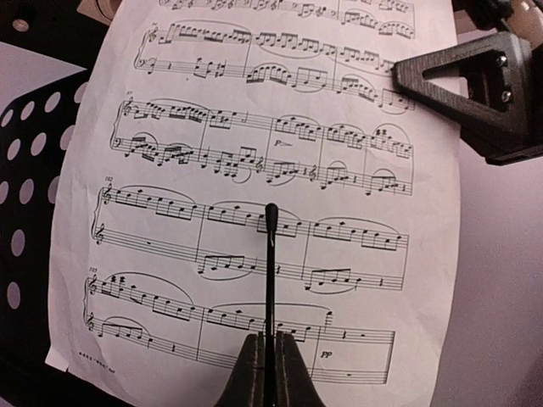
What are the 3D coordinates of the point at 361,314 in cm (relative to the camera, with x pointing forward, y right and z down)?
(11.9, 4.1, 5.1)

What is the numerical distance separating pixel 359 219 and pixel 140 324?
116 mm

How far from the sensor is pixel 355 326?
0.118 meters

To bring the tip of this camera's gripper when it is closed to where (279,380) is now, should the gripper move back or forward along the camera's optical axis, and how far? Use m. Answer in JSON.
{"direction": "back", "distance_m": 0.028}

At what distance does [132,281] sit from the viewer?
12.6 cm

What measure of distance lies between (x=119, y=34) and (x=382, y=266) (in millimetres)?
199

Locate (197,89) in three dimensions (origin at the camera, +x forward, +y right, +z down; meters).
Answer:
(0.137, -0.037, -0.056)

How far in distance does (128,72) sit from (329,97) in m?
0.111

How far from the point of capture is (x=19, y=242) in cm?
16.9

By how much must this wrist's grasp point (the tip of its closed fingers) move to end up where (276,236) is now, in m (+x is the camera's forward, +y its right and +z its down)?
(0.033, 0.003, -0.036)

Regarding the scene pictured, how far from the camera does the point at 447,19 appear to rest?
0.434ft

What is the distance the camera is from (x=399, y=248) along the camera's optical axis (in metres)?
0.123

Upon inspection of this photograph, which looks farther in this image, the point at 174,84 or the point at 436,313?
the point at 174,84

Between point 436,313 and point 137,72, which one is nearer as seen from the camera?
point 436,313

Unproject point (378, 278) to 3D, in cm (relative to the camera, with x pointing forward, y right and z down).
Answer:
(12.1, 5.0, 3.6)

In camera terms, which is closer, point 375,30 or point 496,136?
point 496,136

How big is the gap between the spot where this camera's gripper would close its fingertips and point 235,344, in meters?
0.033

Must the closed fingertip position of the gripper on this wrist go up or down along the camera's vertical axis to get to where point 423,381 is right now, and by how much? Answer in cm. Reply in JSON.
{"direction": "down", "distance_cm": 3.7}

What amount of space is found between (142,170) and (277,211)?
0.069 m

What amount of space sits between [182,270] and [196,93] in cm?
8.7

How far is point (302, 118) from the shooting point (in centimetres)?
13.2

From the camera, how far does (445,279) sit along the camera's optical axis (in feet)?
0.388

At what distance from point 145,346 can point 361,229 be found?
11.8 cm

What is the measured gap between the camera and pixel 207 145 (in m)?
0.134

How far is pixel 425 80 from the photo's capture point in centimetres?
12.4
